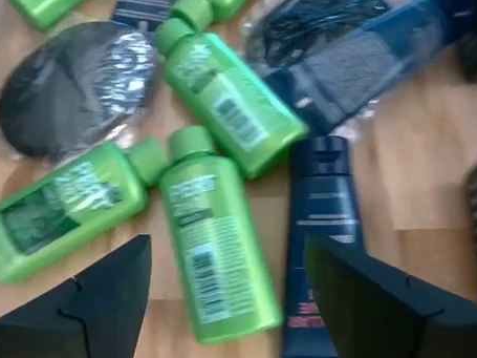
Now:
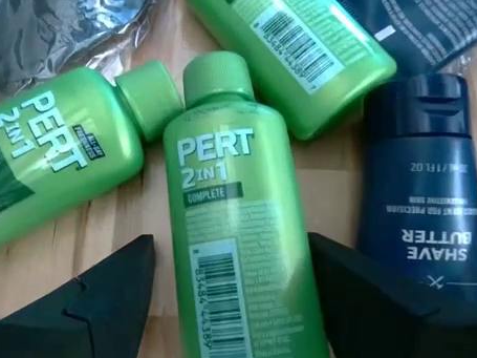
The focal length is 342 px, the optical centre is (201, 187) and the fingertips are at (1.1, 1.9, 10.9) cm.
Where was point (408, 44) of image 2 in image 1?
[317, 110]
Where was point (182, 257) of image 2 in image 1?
[181, 258]
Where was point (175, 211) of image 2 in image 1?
[173, 230]
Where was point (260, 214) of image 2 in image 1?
[225, 225]
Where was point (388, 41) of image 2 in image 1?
[305, 108]
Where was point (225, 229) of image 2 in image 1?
[205, 237]
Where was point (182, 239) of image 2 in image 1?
[180, 247]
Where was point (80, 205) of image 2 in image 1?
[108, 230]
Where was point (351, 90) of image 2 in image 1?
[274, 148]
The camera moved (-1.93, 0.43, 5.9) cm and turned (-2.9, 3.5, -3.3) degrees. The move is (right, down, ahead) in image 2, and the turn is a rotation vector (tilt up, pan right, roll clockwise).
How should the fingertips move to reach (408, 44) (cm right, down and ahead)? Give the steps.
In image 1: (317, 110)
Lens distortion: small
Corrected for the turn = (317, 110) rotated by (2.9, -3.5, 3.3) degrees = (300, 99)
Disparity in x = 300 − 408 = -108 px
Pixels from centre = 300 − 201 = 99 px
Depth = (focal length × move right − pixels from centre × move ahead) / disparity = (342 × (-1.93) − 99 × 5.9) / (-108) = (-660.06 − 584.1) / (-108) = -1244.16 / (-108) = 11.5 cm
Right of the camera = (x − centre x) × depth / focal length = (408 − 201) × 11.5 / 342 = 7.0 cm
Down from the camera = (y − centre y) × depth / focal length = (44 − 187) × 11.5 / 342 = -4.8 cm
From the fingertips = (right, down, depth) − fingertips = (7.0, -4.8, 11.5) − (1.1, 1.9, 10.9) = (5.9, -6.7, 0.6) cm
If I closed now, would that point be between the fingertips? no
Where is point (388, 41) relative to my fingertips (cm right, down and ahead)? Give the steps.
In image 1: (305, 108)
Lens distortion: small
Corrected for the turn = (305, 108) rotated by (2.9, -3.5, 3.3) degrees = (289, 97)
Disparity in x = 289 − 388 = -99 px
Pixels from centre = 289 − 201 = 88 px
Depth = (focal length × move right − pixels from centre × move ahead) / disparity = (342 × (-1.93) − 88 × 5.9) / (-99) = (-660.06 − 519.2) / (-99) = -1179.26 / (-99) = 11.9 cm
Right of the camera = (x − centre x) × depth / focal length = (388 − 201) × 11.9 / 342 = 6.5 cm
Down from the camera = (y − centre y) × depth / focal length = (41 − 187) × 11.9 / 342 = -5.1 cm
From the fingertips = (right, down, depth) − fingertips = (6.5, -5.1, 11.9) − (1.1, 1.9, 10.9) = (5.4, -7.0, 1.0) cm
If I closed now, would that point be between the fingertips? no
